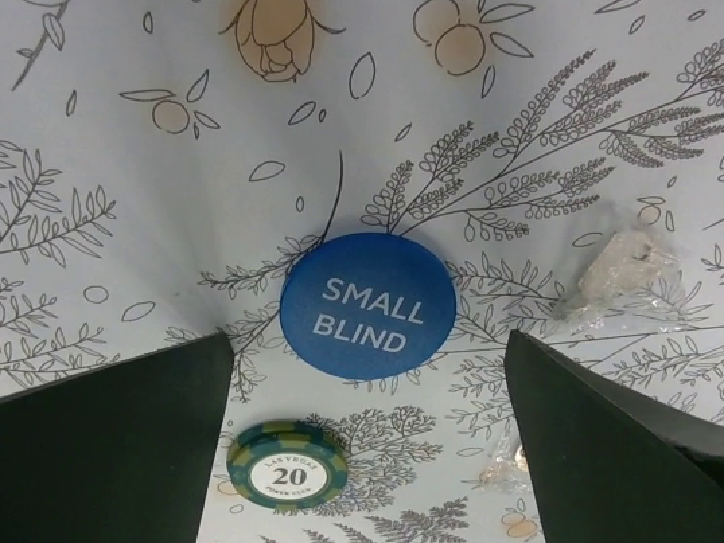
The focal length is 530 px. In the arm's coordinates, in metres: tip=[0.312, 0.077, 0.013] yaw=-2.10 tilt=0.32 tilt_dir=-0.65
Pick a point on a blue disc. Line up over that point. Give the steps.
Blue disc: at (369, 303)
Spot straight below the gripper: (366, 343)
Offset right in the image ≈ 0.001 m
Offset up in the image ≈ 0.014 m
Image right, in the arm's axes = (cos(yaw), sin(yaw)) = (cos(-2.10), sin(-2.10)) = (-0.505, -0.863)
Image up, in the arm's axes = (-sin(yaw), cos(yaw)) = (0.863, -0.505)
Move = offset right × image right + offset up × image up = 0.001 × (-0.505, -0.863) + 0.014 × (0.863, -0.505) = (0.012, -0.008) m
Target = tip + move = (0.312, 0.077) + (0.012, -0.008) = (0.324, 0.069) m
Length of the move = √(0.012² + (-0.008)²) = 0.014 m
Lined up before the move (within 0.02 m)? 0.014 < 0.02, so yes
